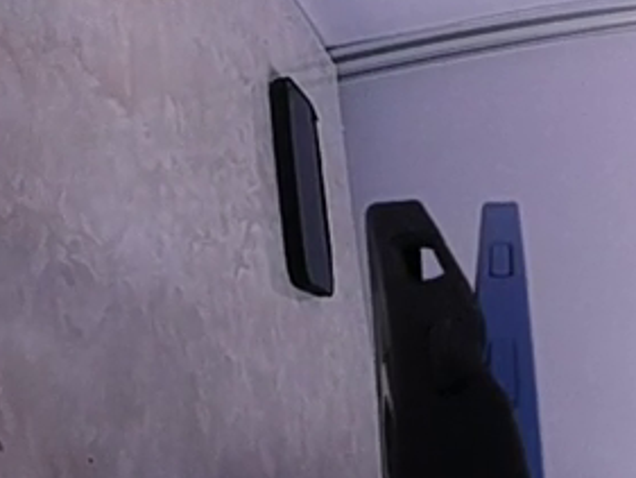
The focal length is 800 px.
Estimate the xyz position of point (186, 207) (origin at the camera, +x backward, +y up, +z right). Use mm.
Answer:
(-382, 15, -63)

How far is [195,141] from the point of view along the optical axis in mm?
410

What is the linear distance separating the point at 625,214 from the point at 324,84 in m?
0.332

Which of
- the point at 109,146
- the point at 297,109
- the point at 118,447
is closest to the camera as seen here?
the point at 118,447

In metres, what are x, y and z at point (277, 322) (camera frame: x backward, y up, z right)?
(-0.486, -0.050, -0.025)

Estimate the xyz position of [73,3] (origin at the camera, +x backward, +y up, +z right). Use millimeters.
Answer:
(-300, 92, -99)

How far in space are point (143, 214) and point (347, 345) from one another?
33.7 centimetres

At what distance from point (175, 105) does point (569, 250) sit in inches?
20.49

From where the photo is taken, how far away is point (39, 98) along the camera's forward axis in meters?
0.270

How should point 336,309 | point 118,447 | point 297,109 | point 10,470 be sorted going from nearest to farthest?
point 10,470 < point 118,447 < point 297,109 < point 336,309

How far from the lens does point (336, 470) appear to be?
0.540 metres

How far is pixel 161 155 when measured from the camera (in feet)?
1.195

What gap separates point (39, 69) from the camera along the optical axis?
27.1cm

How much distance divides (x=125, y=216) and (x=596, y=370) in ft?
1.901

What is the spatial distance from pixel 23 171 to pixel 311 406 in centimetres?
30.9

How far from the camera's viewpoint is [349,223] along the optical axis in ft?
2.449

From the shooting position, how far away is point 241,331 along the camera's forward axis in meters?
0.427

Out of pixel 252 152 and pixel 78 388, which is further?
pixel 252 152

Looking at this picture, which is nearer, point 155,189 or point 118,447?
point 118,447

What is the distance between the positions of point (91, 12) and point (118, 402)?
15.5 centimetres

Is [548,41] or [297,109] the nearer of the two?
[297,109]

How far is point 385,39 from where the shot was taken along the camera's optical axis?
0.856 m

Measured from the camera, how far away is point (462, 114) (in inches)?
33.39
